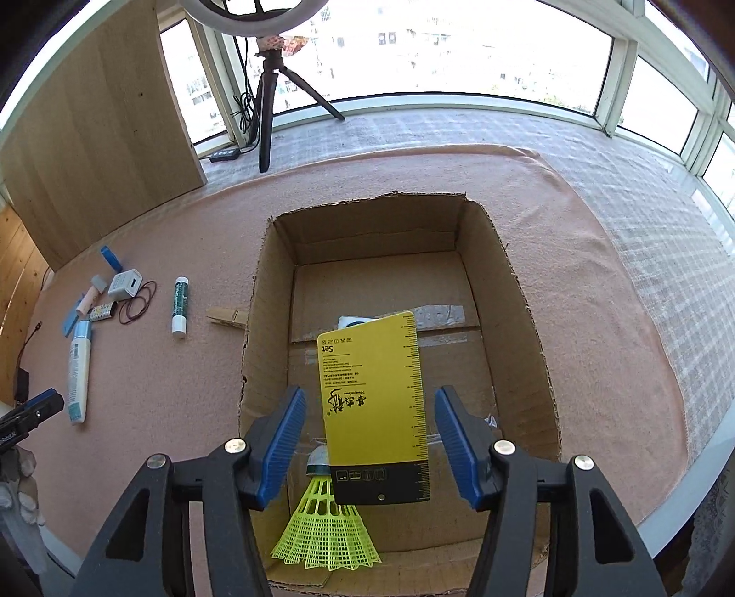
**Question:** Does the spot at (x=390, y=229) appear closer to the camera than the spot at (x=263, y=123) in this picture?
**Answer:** yes

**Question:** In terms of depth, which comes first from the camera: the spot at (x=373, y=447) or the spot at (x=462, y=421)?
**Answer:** spot at (x=462, y=421)

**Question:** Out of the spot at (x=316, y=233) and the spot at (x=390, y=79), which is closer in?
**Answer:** spot at (x=316, y=233)

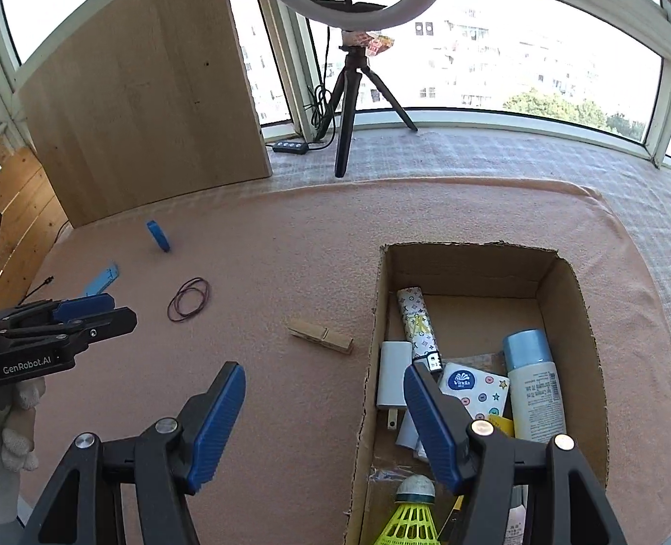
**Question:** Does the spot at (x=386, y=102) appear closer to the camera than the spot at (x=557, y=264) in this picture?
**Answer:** no

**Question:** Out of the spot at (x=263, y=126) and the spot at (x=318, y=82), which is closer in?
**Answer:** spot at (x=318, y=82)

